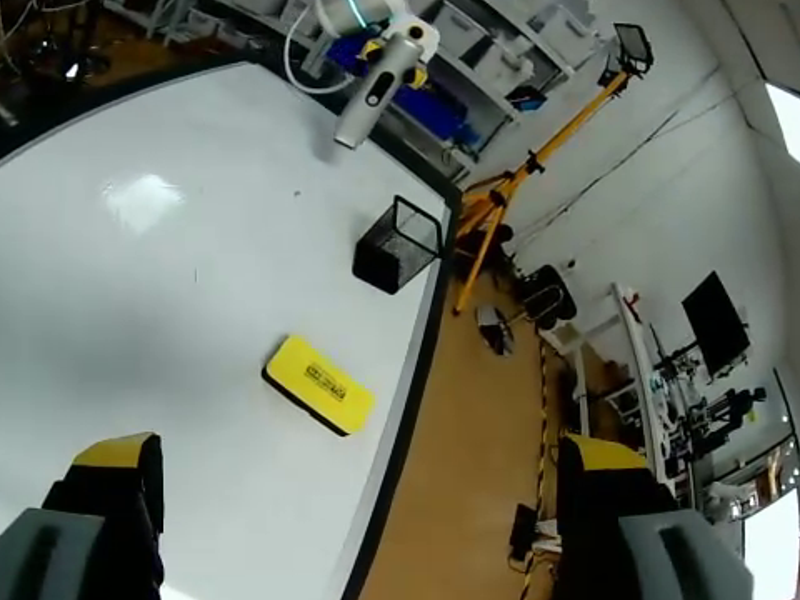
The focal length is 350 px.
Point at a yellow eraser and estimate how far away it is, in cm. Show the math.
Location: (315, 385)
Edges: (273, 350), (364, 421)
Size in pixels = sqrt((364 - 273)^2 + (421 - 350)^2) = 115 px
True size: about 11.4 cm
Distance from the camera = focal length * true size / size in pixels = 350 * 11.4 / 115 = 34.7 cm
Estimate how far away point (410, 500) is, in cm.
117.0
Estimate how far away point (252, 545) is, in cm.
22.4
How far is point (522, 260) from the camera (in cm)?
272.6
